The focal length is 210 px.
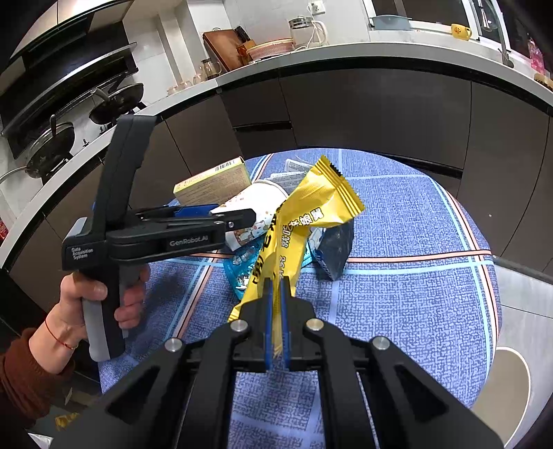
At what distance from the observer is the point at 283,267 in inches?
4.77

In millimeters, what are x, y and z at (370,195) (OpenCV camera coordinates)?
(126, -47, 266)

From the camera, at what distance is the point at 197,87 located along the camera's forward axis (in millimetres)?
739

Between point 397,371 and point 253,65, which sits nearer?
point 397,371

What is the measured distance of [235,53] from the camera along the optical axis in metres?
0.99

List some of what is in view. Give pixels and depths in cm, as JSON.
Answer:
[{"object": "yellow snack wrapper", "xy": [311, 214], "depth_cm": 11.8}]

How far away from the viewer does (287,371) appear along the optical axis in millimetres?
142

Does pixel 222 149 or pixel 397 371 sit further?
pixel 222 149

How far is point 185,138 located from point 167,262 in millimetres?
730

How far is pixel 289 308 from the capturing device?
93 millimetres

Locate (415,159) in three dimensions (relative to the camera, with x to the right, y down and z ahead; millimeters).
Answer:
(471, -241, 581)

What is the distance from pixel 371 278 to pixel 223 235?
0.14 meters

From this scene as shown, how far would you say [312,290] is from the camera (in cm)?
19.2

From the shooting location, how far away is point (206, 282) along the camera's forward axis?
232mm

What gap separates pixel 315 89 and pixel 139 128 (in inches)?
27.83

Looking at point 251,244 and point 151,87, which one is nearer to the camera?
point 251,244

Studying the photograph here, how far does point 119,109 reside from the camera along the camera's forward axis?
68.2cm

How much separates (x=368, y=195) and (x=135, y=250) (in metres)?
0.27
